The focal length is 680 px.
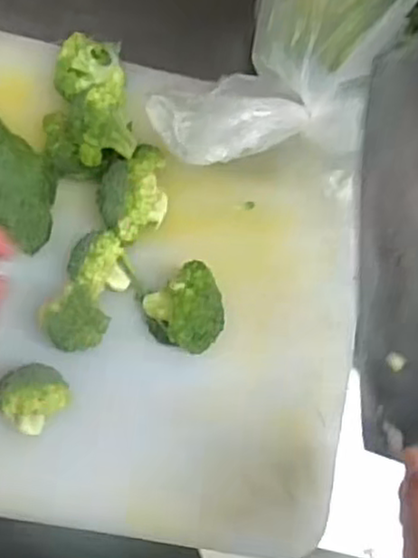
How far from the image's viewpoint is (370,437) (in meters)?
0.38

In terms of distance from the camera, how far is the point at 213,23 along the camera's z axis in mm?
544

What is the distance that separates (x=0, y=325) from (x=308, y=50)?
263 mm

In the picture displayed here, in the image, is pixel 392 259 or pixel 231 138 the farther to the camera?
pixel 231 138

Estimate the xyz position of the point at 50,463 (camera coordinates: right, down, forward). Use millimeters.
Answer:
(-107, 124, 442)

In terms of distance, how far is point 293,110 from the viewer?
0.41 m

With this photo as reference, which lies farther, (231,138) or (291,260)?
(291,260)

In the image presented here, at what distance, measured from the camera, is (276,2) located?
1.374 ft

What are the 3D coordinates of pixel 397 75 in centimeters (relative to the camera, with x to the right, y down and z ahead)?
(8.3, -8.9, 33.0)

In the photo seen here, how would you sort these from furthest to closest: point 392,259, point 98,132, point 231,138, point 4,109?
point 4,109 > point 98,132 > point 231,138 > point 392,259

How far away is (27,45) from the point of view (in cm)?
50.6

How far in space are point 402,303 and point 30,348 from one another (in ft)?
0.84

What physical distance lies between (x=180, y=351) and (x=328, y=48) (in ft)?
0.70

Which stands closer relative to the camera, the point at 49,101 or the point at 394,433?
the point at 394,433

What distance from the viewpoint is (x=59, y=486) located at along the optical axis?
17.12 inches

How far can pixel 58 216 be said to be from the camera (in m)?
0.50

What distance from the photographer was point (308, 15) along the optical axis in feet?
1.34

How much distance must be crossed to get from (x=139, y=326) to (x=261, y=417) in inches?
4.33

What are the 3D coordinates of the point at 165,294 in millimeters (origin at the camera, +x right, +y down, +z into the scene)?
(-31, 12, 488)

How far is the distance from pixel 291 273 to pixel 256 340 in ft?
0.20

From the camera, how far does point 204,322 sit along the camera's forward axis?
0.47m

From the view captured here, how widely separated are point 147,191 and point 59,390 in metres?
0.15

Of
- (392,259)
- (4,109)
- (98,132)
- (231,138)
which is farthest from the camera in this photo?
(4,109)
